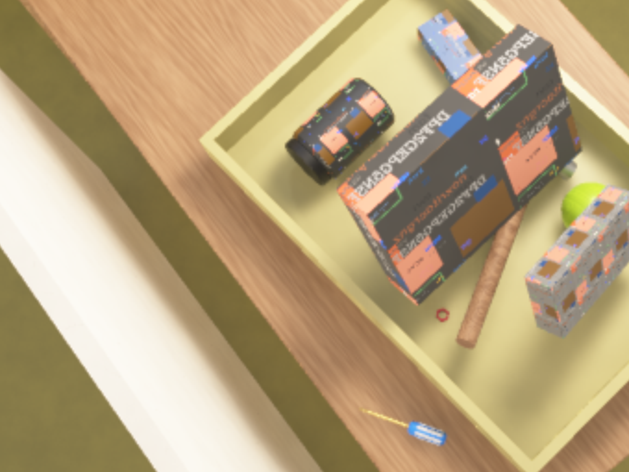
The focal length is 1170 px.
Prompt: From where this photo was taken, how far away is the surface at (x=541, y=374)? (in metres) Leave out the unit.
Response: 1.49

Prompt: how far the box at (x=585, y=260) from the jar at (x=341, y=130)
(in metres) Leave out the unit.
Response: 0.36

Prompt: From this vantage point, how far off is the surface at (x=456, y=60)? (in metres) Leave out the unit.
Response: 1.56

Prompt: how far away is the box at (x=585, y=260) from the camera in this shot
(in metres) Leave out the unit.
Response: 1.36

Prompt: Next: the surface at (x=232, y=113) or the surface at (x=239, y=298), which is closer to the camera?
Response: surface at (x=232, y=113)

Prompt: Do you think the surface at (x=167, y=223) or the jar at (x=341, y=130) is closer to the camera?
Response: jar at (x=341, y=130)

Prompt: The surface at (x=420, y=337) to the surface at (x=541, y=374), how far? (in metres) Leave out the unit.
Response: 0.16

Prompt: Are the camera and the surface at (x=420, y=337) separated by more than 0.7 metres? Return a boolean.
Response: true

